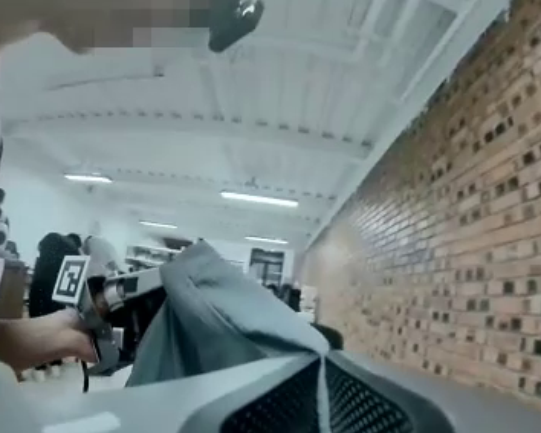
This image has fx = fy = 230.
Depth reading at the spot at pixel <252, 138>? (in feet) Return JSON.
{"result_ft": 8.7}
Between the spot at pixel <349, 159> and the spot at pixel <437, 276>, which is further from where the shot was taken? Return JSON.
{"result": "spot at pixel <349, 159>"}
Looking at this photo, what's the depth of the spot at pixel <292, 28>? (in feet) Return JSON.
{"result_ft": 4.7}
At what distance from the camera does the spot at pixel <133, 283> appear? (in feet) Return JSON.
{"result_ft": 0.9}
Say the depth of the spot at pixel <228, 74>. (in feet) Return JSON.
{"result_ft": 6.6}
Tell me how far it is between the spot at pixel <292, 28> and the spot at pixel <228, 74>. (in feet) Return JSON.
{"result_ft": 2.5}
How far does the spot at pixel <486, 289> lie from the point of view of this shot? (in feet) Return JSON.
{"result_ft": 1.8}
